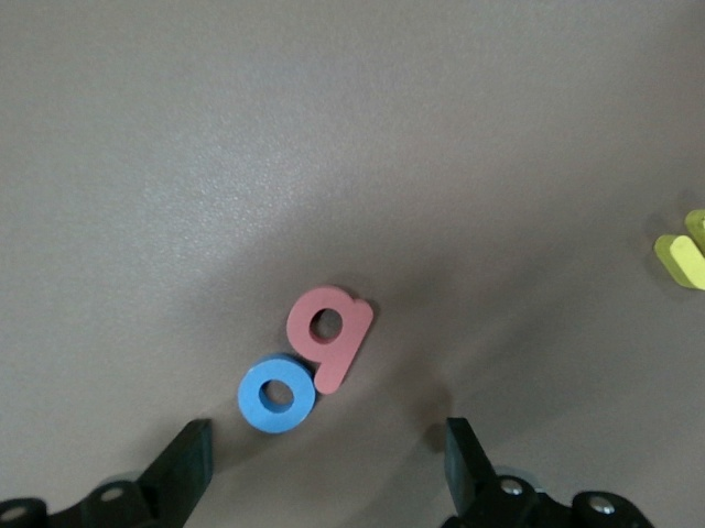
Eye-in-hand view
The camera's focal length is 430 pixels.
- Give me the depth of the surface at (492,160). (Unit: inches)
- 5.7 inches
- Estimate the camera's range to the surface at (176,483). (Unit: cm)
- 12.2 centimeters
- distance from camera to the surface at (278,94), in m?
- 0.139 meters
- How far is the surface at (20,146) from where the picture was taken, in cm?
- 13.5 centimeters
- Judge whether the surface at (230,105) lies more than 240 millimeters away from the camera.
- nope
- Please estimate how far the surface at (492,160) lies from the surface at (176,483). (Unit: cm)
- 14.1 centimeters
